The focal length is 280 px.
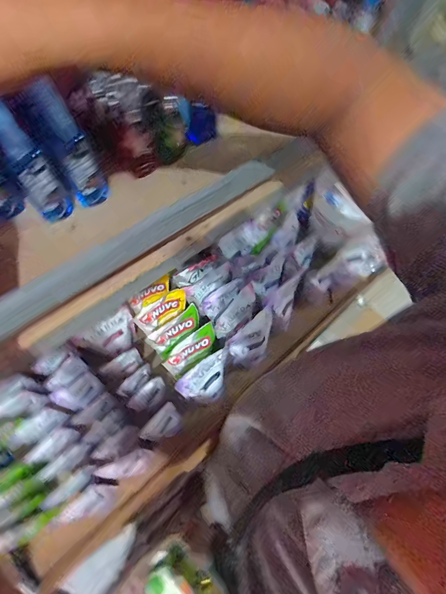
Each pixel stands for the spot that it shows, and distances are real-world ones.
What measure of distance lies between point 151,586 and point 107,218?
2.791ft

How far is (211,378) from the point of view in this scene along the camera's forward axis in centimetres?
62.4

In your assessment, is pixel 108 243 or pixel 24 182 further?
pixel 24 182

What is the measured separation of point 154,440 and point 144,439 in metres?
0.023

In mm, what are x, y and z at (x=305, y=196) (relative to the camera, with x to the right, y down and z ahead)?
(251, -305, 850)

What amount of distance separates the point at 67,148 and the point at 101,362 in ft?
1.590

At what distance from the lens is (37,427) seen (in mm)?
555

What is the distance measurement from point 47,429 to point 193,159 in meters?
0.585

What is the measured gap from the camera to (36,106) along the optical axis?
13.06 inches

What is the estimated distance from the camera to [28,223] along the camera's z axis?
41.3 cm

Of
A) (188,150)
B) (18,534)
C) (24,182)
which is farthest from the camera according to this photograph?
(18,534)

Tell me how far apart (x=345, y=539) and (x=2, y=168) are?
0.497 metres

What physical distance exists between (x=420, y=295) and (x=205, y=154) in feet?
1.140

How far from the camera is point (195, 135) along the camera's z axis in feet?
1.348

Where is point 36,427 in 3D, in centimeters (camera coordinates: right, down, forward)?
(-37.1, 26.0, 55.4)

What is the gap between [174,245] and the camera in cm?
40.8

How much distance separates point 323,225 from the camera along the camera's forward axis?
80.6 centimetres

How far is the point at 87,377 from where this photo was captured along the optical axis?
0.663 metres

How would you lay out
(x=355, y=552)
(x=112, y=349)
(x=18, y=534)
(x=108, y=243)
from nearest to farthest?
(x=355, y=552)
(x=108, y=243)
(x=18, y=534)
(x=112, y=349)

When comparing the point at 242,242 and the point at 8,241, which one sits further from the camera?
the point at 242,242

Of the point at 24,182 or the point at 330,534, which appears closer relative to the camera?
the point at 330,534

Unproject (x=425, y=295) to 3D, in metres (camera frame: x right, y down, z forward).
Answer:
(0.205, -0.001, 0.283)

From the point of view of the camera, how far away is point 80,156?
38.1 cm
